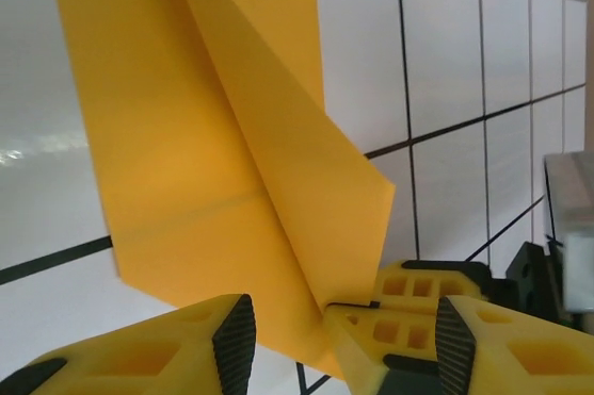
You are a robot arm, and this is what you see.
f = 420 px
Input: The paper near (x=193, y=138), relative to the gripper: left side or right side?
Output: left
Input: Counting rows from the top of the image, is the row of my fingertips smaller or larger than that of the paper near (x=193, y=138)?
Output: larger
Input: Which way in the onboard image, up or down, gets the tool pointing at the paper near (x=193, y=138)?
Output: up
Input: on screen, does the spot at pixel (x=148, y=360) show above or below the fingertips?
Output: below
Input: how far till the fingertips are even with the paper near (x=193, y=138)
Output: ~6.5 centimetres
